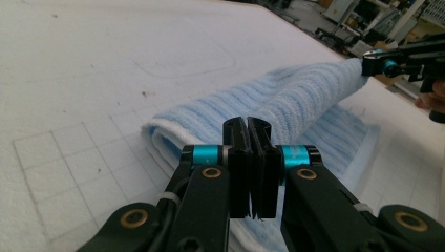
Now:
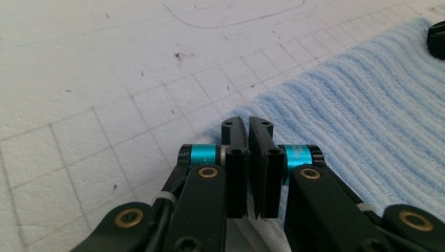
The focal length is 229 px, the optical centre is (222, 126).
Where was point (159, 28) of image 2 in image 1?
[130, 76]
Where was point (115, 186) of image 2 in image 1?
[99, 170]
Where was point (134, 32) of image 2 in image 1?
[112, 77]
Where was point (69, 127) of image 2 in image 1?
[65, 134]
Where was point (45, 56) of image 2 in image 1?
[46, 89]
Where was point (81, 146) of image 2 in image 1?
[74, 145]
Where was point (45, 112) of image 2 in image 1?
[47, 124]
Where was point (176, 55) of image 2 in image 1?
[143, 93]
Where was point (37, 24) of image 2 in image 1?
[39, 69]
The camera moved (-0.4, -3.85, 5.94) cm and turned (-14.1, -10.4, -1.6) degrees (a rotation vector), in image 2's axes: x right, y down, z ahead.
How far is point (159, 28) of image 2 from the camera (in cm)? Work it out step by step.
Same point in image 1: (130, 76)
Lens distortion: small
Corrected for the turn = (130, 76) rotated by (14.1, 10.4, 1.6) degrees = (172, 15)
Shift in x = 172 - 159 = 13 px
Pixels from centre = 172 - 222 = -50 px
Depth = (focal length * move right - pixels from centre * move ahead) / shift = (229 * (-0.4) - (-50) * 5.94) / 13 = (-91.6 - (-297)) / 13 = 205.4 / 13 = 15.8 cm
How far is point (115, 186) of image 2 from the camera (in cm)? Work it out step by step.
Same point in image 1: (99, 170)
Lens distortion: small
Corrected for the turn = (99, 170) rotated by (14.1, 10.4, 1.6) degrees = (149, 109)
Shift in y = 109 - 186 = -77 px
Pixels from centre = 109 - 126 = -17 px
Depth = (focal length * move down - pixels from centre * move ahead) / shift = (229 * (-3.85) - (-17) * 5.94) / (-77) = (-881.65 - (-100.98)) / (-77) = -780.67 / (-77) = 10.1 cm
